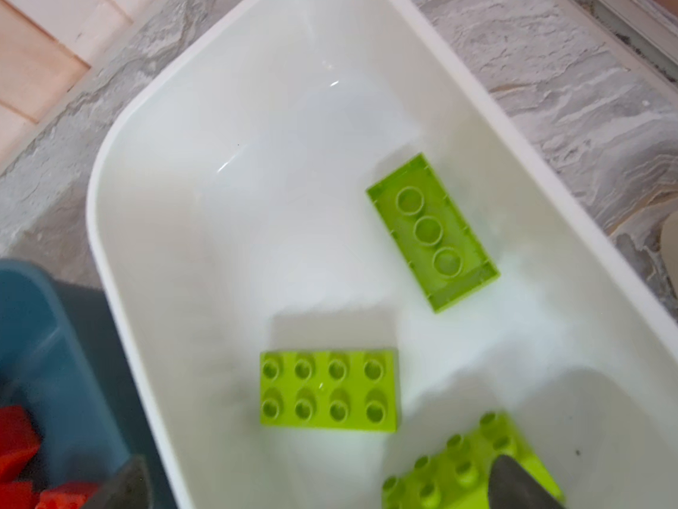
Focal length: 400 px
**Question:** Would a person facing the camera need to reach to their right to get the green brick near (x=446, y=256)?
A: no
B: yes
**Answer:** A

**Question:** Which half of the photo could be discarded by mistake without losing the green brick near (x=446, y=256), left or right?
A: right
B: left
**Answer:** B

